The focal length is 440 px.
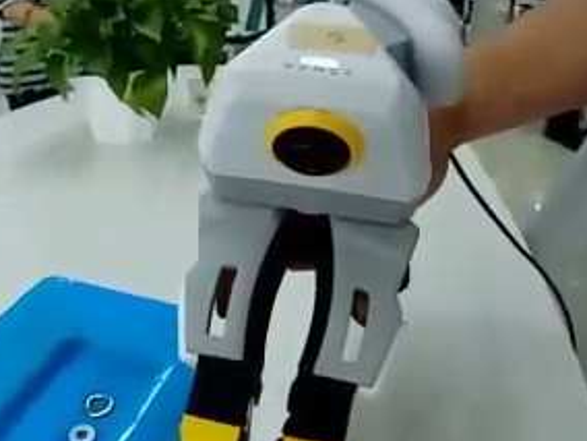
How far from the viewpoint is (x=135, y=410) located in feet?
0.741

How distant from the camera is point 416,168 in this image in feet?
0.430

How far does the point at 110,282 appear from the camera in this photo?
34.5 centimetres

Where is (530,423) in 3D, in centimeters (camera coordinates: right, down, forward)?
(16.2, 12.7, 23.6)

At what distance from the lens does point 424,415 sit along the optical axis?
245 mm

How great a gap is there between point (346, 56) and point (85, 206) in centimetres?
45.1

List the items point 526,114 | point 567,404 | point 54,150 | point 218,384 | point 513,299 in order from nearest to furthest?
point 218,384, point 526,114, point 567,404, point 513,299, point 54,150

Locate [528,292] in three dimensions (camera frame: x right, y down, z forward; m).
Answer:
(0.230, 0.064, 0.377)

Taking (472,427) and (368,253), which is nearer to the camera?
(368,253)

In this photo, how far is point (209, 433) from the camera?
131 mm

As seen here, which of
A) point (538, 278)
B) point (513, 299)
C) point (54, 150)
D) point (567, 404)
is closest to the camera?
point (567, 404)

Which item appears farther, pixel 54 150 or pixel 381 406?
pixel 54 150

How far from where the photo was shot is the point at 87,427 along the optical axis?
0.681 feet

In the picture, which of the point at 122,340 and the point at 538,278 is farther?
the point at 538,278

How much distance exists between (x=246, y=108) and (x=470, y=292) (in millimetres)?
322

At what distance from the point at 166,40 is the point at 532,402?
62.5cm

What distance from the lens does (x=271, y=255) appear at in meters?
0.163

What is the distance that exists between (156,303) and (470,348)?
9.02 inches

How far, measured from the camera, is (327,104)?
0.366 ft

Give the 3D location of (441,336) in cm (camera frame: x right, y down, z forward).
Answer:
(11.6, 8.6, 31.5)

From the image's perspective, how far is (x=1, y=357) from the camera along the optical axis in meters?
0.209

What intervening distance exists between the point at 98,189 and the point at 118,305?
32.5 centimetres

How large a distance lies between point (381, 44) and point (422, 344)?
0.801 ft
